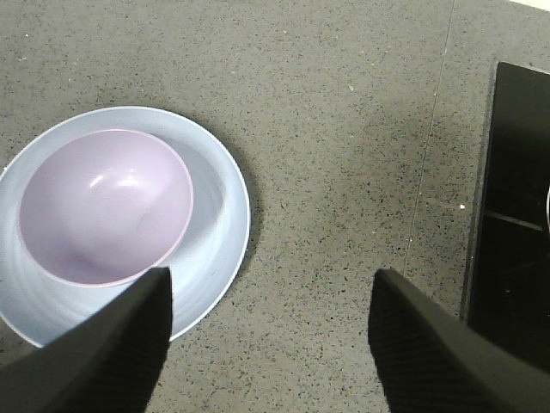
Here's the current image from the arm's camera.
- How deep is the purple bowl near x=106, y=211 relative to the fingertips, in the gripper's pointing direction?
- 25.5 centimetres
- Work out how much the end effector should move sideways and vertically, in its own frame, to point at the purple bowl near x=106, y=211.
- left by 15.0 centimetres and down by 8.4 centimetres
